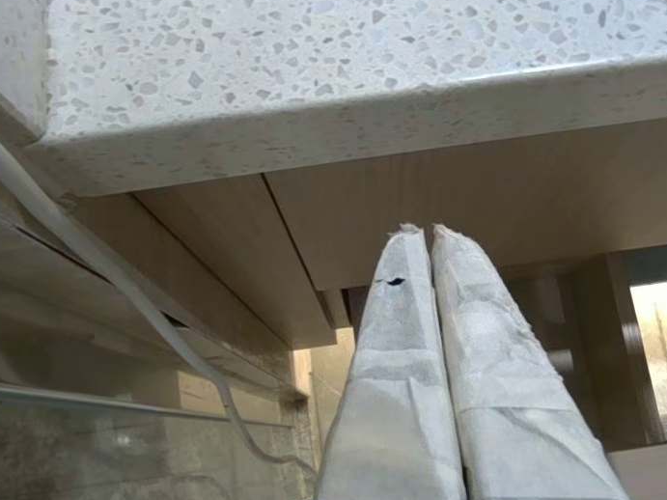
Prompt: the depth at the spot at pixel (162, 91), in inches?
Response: 6.8 inches

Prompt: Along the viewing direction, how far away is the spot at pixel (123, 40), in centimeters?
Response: 17.7 centimeters

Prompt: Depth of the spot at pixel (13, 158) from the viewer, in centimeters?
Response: 17.3 centimeters

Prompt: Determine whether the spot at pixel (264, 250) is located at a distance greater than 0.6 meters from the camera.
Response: No

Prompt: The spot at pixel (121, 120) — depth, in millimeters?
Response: 170 millimeters

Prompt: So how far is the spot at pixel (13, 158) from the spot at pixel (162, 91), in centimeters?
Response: 4.4 centimeters

